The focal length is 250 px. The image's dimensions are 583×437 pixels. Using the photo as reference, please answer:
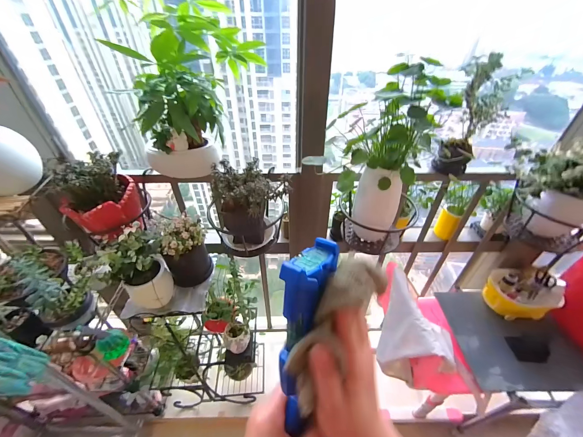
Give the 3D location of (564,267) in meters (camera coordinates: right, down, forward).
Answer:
(1.206, 0.215, 1.094)

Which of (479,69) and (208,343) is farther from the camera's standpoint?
(208,343)

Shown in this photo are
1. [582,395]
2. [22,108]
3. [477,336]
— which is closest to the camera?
[22,108]

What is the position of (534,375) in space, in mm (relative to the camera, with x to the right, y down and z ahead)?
(954, 619, 974)

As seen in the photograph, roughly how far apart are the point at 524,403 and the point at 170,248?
1.203m

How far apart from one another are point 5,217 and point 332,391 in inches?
31.53

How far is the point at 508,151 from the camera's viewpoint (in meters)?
0.731

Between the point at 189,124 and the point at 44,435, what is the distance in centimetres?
152.9

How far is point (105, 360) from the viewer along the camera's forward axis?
819mm

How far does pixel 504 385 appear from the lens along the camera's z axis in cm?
147.2

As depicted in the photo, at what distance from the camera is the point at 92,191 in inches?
24.70

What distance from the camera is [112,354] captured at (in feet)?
2.742

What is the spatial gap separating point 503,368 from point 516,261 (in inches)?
30.75

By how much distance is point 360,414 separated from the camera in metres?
0.213

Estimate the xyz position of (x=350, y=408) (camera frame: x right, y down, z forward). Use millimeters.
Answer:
(50, 161, 210)

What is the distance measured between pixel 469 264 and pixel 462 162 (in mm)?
588

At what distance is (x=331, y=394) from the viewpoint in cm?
21.1

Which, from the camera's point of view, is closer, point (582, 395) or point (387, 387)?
point (582, 395)

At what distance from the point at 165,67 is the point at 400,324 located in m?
0.960

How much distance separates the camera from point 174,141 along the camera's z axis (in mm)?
658

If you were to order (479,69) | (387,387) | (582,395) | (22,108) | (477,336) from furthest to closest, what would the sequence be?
(477,336)
(387,387)
(582,395)
(22,108)
(479,69)

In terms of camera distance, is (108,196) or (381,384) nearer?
(108,196)

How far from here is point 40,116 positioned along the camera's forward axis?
2.668ft
